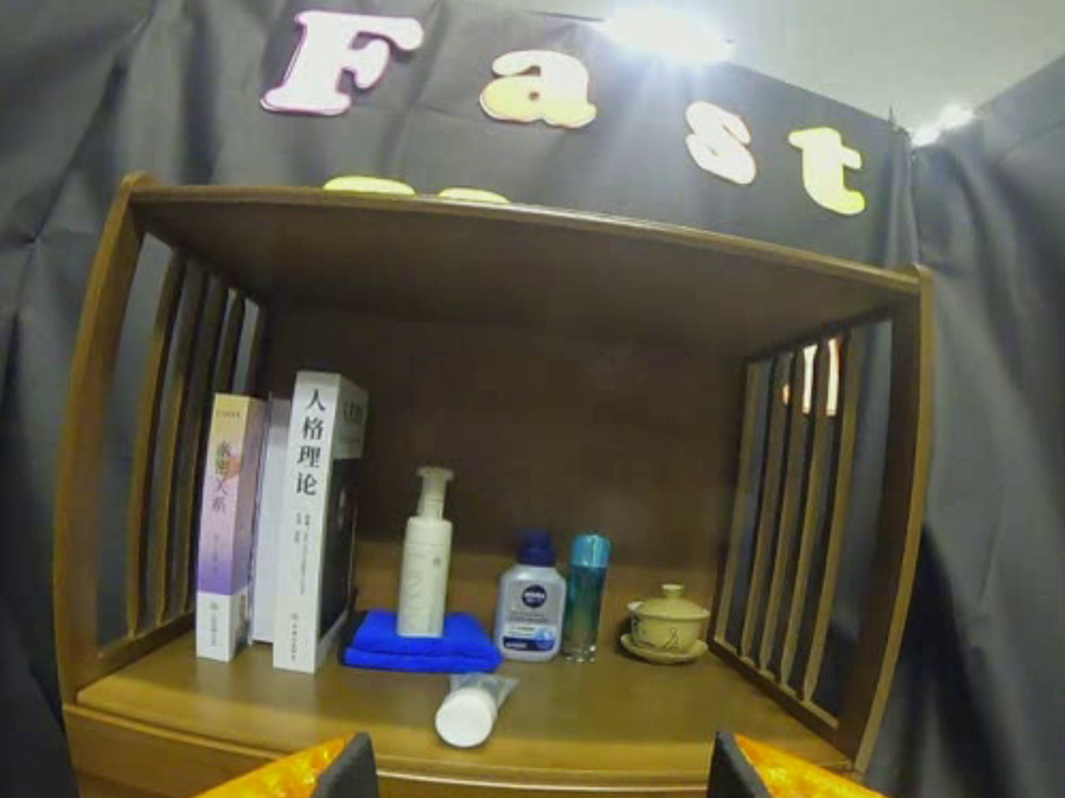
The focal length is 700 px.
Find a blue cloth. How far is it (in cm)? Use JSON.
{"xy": [455, 651], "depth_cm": 56.2}
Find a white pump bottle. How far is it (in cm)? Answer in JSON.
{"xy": [427, 534], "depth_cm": 60.9}
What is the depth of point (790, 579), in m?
0.592
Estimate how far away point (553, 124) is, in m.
1.251
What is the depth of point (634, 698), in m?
0.541
